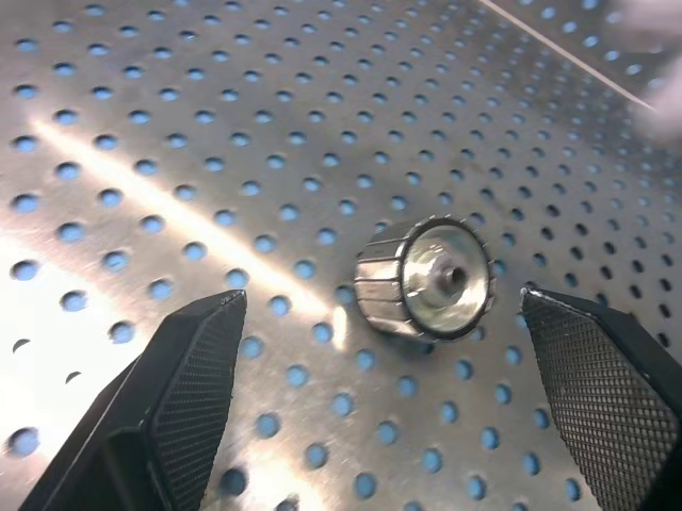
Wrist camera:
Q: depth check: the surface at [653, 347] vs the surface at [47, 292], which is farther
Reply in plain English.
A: Measured from the camera, the farther of the surface at [653, 347] and the surface at [47, 292] is the surface at [47, 292].
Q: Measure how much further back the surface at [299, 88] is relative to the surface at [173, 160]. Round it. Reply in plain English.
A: How much farther the surface at [299, 88] is than the surface at [173, 160] from the camera: 4 centimeters.
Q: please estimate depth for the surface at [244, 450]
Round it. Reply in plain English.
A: The image puts the surface at [244, 450] at a depth of 12 centimeters.
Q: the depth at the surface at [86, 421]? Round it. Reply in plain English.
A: The camera is separated from the surface at [86, 421] by 6 centimeters.
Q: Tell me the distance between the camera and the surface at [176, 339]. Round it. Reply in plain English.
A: From where the picture was taken, the surface at [176, 339] is about 7 centimeters away.
